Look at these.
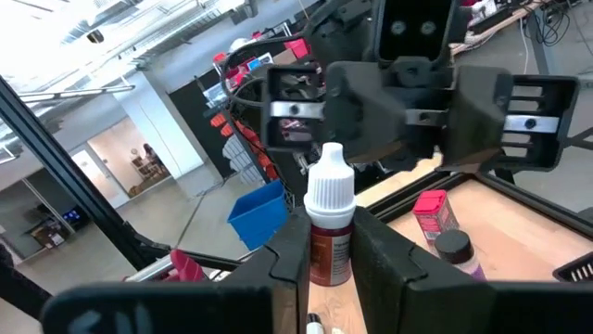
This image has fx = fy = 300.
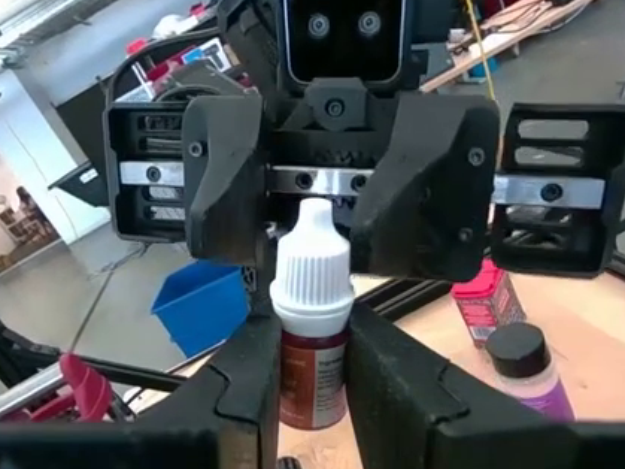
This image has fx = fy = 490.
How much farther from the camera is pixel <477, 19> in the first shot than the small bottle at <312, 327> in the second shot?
2.20 metres
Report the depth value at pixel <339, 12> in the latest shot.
about 0.18 metres
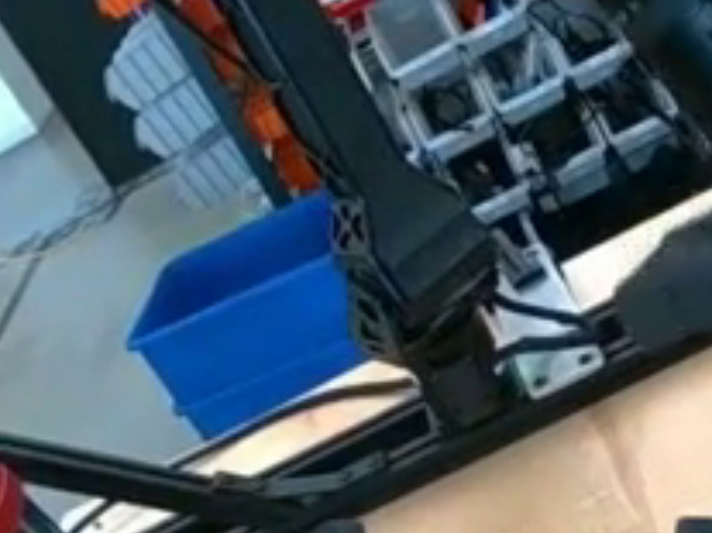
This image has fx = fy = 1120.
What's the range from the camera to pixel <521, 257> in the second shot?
about 0.17 metres
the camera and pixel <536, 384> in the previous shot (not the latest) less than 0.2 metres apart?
no
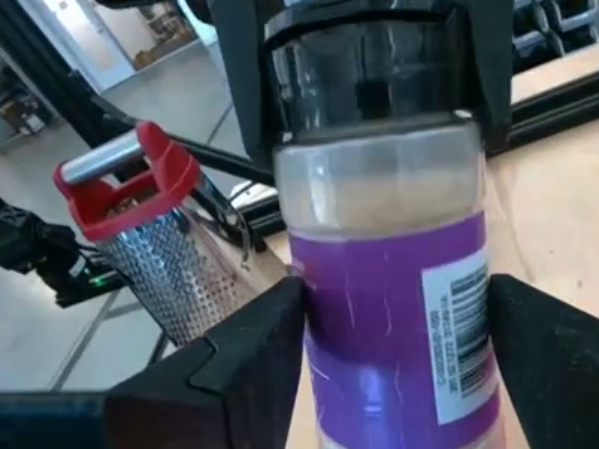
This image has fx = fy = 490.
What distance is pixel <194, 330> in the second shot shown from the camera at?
about 2.34 metres
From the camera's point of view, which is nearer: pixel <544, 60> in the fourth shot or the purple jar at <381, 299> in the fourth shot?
the purple jar at <381, 299> in the fourth shot
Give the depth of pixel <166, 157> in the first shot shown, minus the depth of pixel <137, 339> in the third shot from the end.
2.21 metres
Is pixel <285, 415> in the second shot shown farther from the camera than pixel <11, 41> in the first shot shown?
no
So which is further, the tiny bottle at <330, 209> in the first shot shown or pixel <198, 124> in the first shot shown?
pixel <198, 124> in the first shot shown
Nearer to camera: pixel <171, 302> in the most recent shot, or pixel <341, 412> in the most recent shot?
pixel <341, 412> in the most recent shot
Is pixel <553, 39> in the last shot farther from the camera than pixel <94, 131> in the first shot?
no
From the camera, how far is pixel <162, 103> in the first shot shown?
about 4.96 metres
